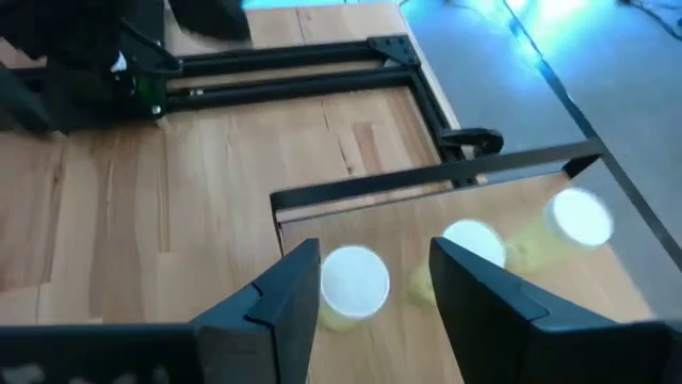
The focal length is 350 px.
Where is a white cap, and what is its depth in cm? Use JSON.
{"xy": [354, 281], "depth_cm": 12.7}
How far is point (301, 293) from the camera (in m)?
0.076
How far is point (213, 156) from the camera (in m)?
0.386
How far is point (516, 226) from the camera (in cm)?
21.5
